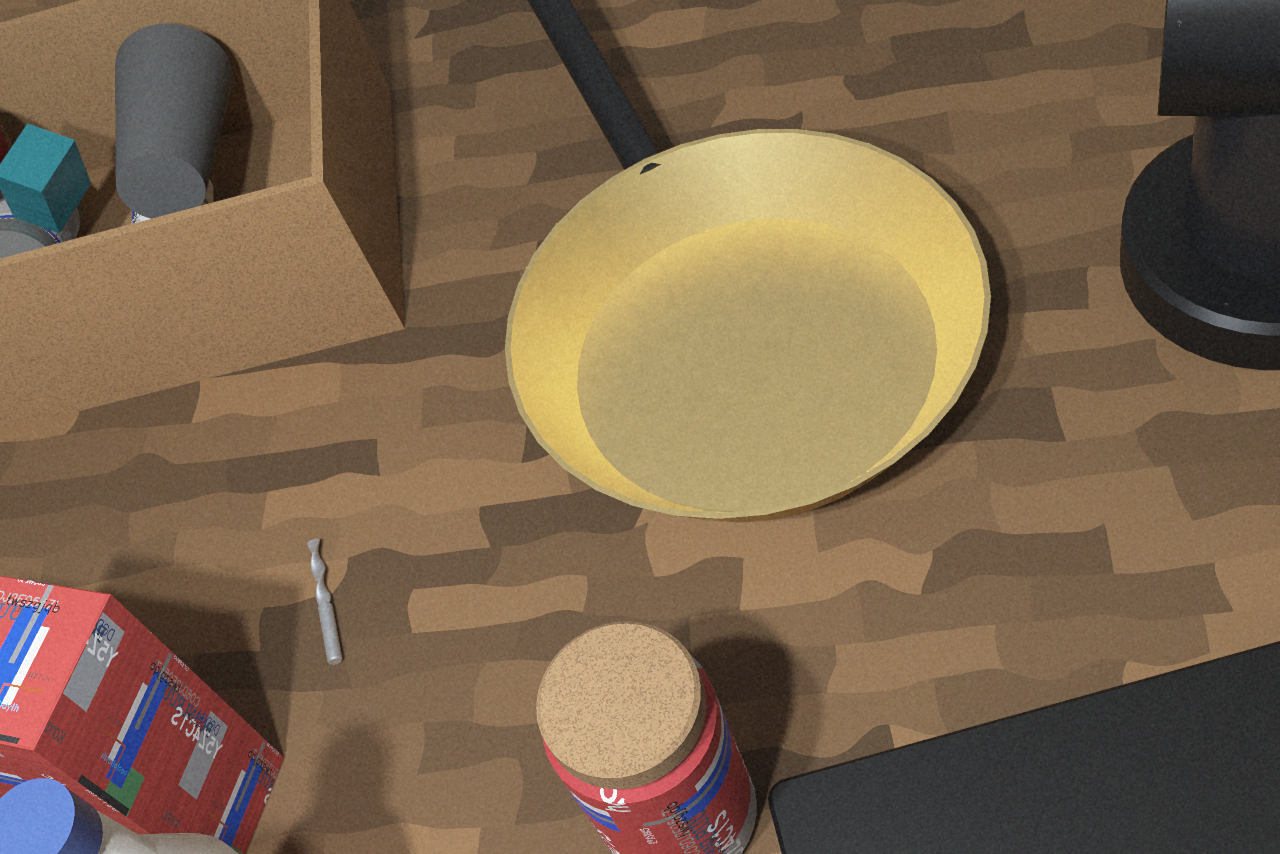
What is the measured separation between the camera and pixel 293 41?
917 mm

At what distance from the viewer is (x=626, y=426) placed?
0.772m

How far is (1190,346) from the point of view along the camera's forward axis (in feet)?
2.370

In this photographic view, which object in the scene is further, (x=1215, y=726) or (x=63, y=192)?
(x=63, y=192)

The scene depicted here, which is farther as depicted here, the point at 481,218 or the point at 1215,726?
the point at 481,218

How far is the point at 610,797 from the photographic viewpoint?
55.3 centimetres

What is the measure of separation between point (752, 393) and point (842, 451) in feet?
0.193

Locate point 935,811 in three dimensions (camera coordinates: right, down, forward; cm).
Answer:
(12.1, 15.7, 62.1)

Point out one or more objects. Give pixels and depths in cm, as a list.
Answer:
- cup (168, 117): 83.3 cm

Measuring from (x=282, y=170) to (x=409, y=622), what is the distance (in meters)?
0.339

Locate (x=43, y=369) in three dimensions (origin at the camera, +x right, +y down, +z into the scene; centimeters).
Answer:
(-32.6, -3.1, 83.2)

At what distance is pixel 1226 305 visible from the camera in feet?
2.294

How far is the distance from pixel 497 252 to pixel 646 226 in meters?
0.093

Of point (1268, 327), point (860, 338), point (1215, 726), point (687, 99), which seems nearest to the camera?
point (1215, 726)

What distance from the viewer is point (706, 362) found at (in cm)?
78.4

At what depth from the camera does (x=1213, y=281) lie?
70.8 cm

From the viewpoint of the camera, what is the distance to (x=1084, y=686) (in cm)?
64.9

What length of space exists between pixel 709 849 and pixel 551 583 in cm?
17.2
